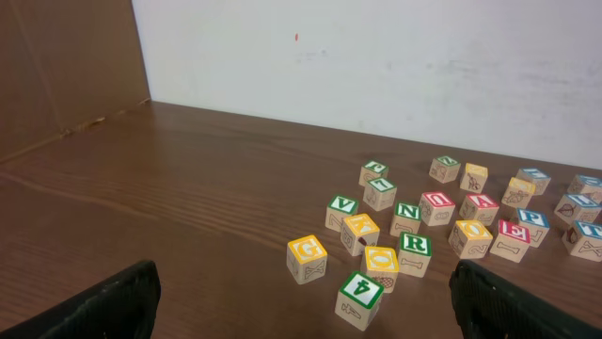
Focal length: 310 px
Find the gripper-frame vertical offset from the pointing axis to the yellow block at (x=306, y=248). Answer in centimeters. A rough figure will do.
13 cm down.
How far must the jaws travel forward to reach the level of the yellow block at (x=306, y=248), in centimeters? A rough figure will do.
16 cm.
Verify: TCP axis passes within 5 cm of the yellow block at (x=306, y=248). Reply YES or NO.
NO.
